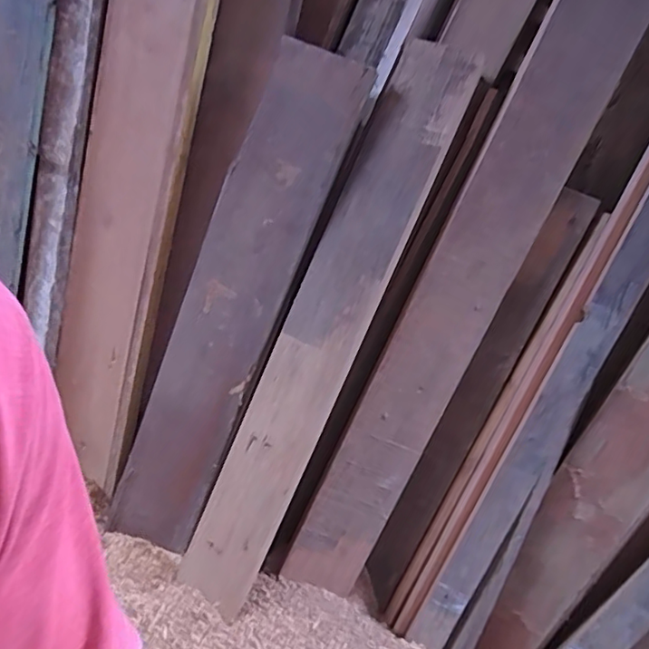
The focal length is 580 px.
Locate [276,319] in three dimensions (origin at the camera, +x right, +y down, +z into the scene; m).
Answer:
(-0.064, -0.007, 0.786)

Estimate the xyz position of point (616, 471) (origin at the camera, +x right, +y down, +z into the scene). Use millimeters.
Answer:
(376, 189, 748)

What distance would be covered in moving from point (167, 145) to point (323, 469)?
0.499 m

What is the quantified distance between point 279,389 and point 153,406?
215mm

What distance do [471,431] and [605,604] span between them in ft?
0.963

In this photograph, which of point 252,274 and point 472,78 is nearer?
point 472,78

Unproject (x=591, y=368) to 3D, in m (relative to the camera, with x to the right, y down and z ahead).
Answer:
(0.326, 0.054, 0.711)

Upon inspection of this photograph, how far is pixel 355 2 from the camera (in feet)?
2.683

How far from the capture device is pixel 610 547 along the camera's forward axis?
2.557 ft

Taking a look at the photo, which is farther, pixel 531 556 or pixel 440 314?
pixel 531 556

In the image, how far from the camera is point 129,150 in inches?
30.96

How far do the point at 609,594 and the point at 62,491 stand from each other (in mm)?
786

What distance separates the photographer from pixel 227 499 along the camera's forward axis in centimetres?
82.6

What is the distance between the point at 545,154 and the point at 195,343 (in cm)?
51.6

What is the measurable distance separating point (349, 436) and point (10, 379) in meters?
0.612

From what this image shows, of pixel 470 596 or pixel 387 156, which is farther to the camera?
pixel 470 596

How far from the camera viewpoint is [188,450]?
859 millimetres

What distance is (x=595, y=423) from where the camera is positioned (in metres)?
0.740

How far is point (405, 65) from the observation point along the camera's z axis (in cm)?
72.4

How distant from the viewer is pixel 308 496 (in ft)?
2.800

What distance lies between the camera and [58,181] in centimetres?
80.8
